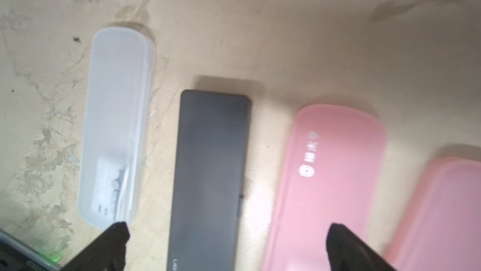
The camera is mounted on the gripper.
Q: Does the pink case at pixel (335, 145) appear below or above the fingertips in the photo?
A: above
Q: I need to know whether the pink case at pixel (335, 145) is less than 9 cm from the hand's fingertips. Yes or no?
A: no
